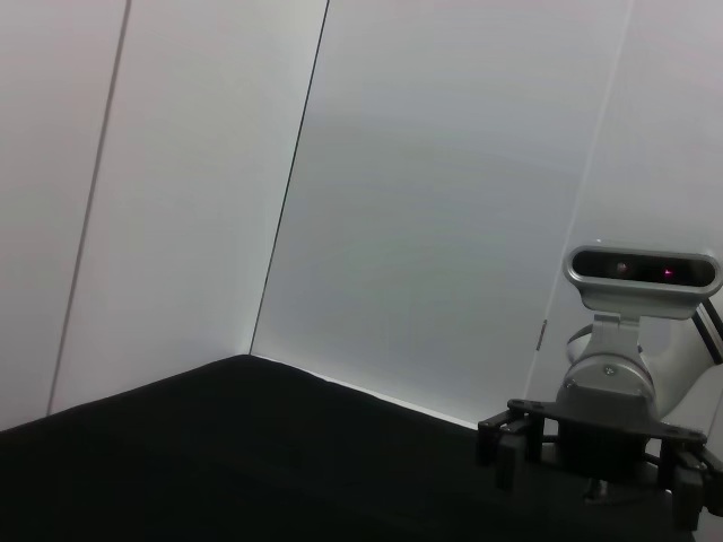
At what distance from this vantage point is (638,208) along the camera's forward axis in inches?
34.23

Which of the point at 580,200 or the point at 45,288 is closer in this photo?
the point at 45,288

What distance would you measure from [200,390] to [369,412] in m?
0.213

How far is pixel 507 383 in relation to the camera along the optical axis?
90.9cm

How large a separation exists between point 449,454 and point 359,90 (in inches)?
19.19

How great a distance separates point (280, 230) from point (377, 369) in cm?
23.5

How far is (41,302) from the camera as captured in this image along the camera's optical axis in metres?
0.582

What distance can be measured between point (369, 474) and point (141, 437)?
0.218 m

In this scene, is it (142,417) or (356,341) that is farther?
(356,341)

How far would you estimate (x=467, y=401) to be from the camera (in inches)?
36.23

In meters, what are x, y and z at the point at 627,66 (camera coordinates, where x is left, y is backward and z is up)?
(-0.339, -0.862, 0.258)

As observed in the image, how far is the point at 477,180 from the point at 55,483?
610 mm

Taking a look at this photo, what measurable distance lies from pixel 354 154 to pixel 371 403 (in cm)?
33.7

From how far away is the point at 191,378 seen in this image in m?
0.820

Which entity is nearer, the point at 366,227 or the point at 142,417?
the point at 142,417

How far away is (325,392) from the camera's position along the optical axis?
894 mm

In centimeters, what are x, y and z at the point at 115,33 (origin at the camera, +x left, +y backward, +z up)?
(20.3, -59.2, 20.6)

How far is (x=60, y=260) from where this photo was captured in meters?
0.591

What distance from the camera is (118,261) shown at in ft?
2.167

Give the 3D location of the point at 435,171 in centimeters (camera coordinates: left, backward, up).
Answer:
(-10.8, -91.3, 13.7)

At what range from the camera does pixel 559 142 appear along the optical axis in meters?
0.879
